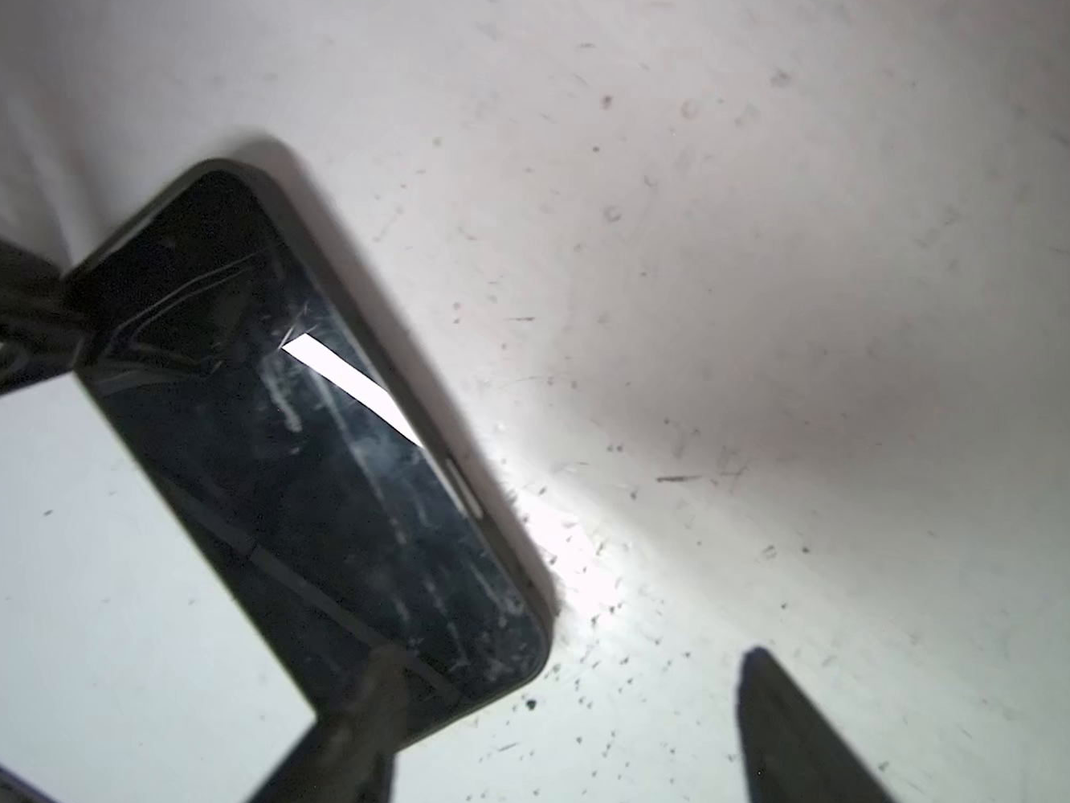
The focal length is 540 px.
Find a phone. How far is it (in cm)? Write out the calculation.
Location: (244, 383)
Endpoints: (137, 216), (462, 714)
Apparent size = sqrt((462 - 137)**2 + (714 - 216)**2) = 595 px
Real size ~ 15.0 cm
Depth = focal length * real size / apparent size = 540 * 15.0 / 595 = 13.6 cm
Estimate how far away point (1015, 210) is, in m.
0.128
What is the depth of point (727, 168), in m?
0.130
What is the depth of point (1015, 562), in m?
0.142
